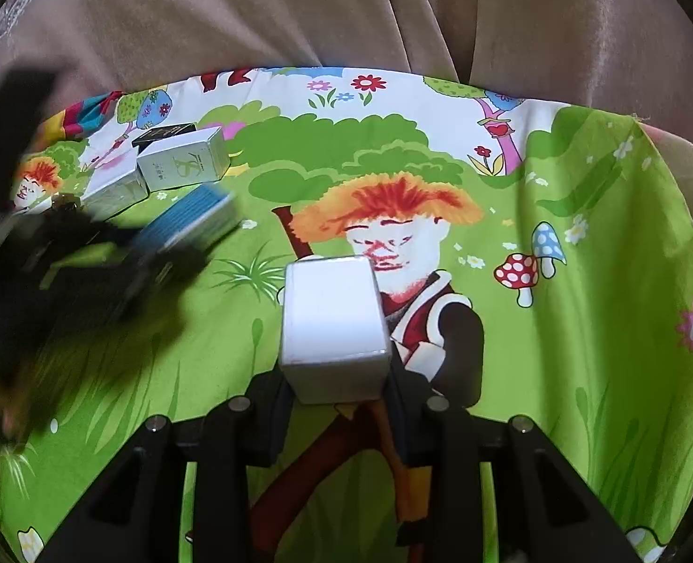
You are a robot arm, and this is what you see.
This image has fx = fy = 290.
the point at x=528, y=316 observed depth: 5.4 inches
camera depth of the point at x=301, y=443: 4.1 inches
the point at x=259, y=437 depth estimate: 2.7 inches
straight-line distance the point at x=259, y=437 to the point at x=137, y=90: 25.4 inches
